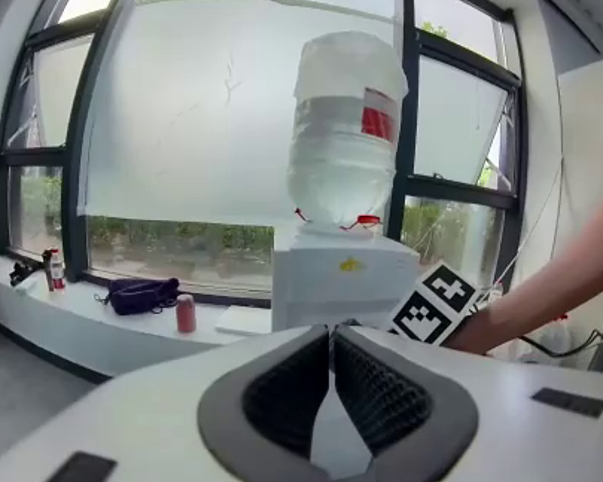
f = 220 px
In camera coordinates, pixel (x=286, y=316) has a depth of four hundred twenty-one millimetres.
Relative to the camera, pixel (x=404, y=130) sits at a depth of nine hundred twenty-two millimetres.
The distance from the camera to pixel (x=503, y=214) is one thousand one hundred sixty-seven millimetres.
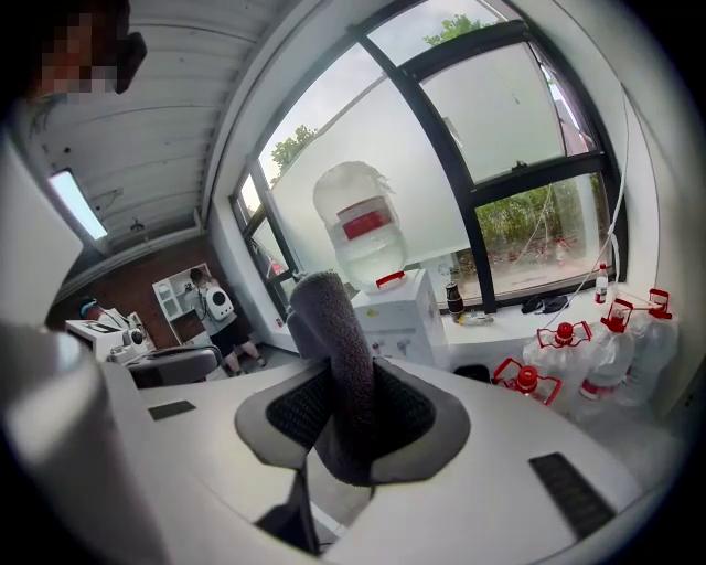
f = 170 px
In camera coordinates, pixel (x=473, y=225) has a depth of seven hundred forty-nine millimetres.
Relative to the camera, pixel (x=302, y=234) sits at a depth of one thousand six hundred forty millimetres.
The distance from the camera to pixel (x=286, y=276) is two thousand one hundred eight millimetres.
